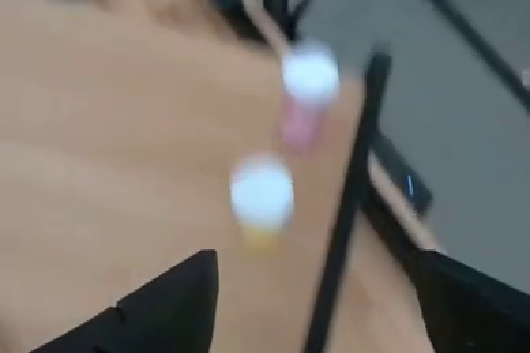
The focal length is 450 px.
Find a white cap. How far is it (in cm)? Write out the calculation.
Location: (263, 196)
Edges: (230, 191), (293, 191)
Span in pixels = 293 - 230 = 63 px
Real span: about 2.6 cm
Distance from the camera = focal length * real span / span in pixels = 450 * 2.6 / 63 = 18.6 cm
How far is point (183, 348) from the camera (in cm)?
7.9
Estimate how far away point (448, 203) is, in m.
1.308
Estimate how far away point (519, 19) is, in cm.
156.5
